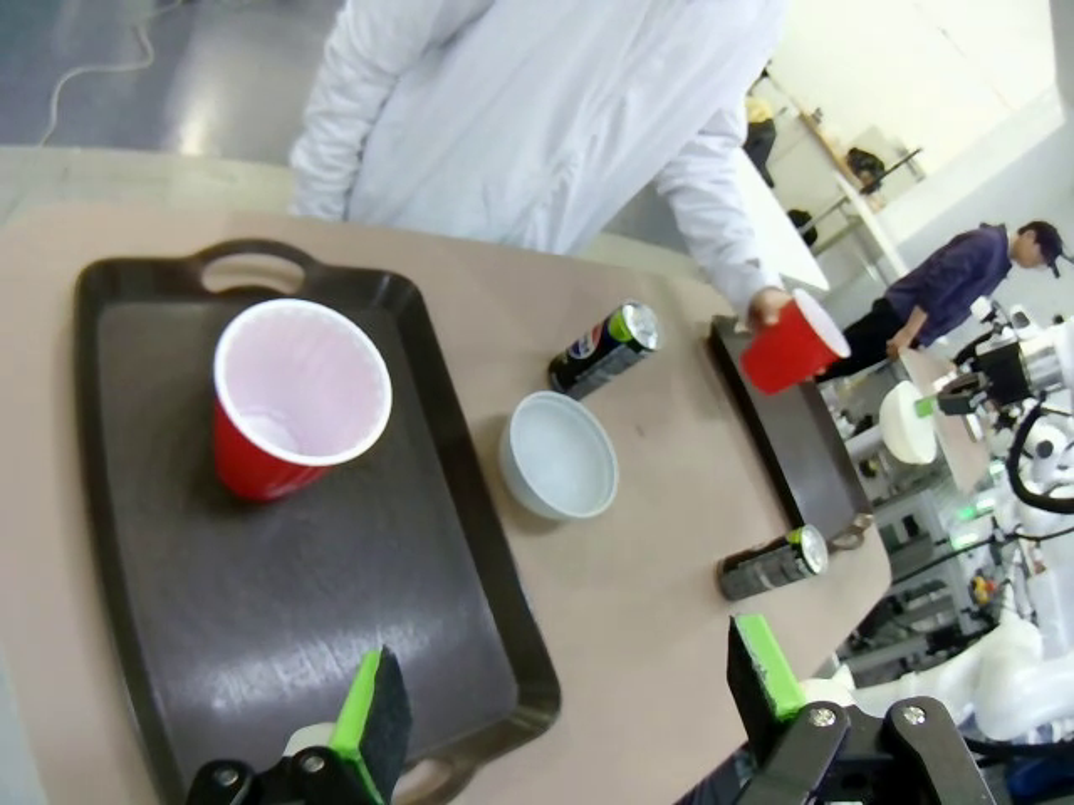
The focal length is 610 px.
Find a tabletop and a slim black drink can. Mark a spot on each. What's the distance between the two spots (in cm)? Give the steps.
Tabletop: pixel (638, 554), depth ≈ 57.1 cm
Slim black drink can: pixel (604, 349), depth ≈ 54.5 cm
Gap in the image plane ≈ 19.7 cm
Depth gap = 57.1 - 54.5 = 2.6 cm
Straight-line distance = √(gap in the image plane² + depth gap²) = √(19.7² + 2.6²) = 19.9 cm
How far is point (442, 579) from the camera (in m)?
0.428
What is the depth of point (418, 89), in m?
0.545
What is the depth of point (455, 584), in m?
0.432
